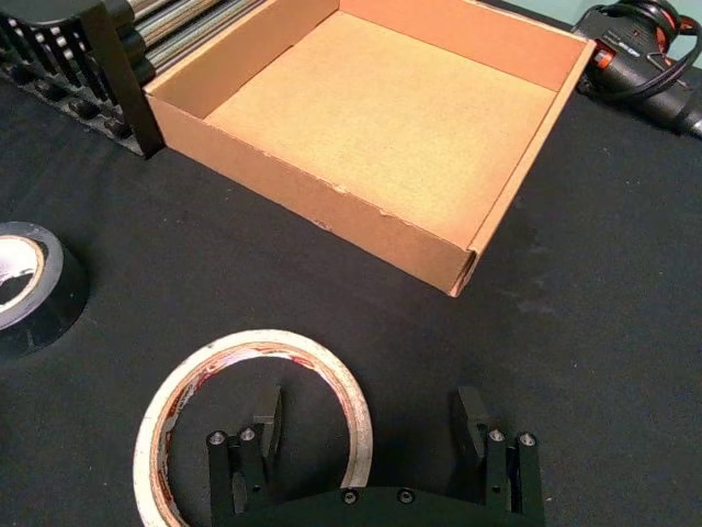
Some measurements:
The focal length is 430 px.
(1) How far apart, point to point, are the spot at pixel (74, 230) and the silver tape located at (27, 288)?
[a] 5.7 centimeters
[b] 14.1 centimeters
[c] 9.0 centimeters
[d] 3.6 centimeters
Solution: [a]
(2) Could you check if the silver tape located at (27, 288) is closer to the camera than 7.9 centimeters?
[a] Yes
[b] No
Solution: [b]
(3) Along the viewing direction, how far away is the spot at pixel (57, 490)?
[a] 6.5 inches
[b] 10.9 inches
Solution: [a]
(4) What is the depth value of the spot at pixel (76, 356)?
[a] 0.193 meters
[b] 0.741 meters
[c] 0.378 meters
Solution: [a]
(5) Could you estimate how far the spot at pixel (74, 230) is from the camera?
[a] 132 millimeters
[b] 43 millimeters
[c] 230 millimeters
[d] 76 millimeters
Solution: [c]
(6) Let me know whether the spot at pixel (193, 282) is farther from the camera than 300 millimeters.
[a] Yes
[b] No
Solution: [b]
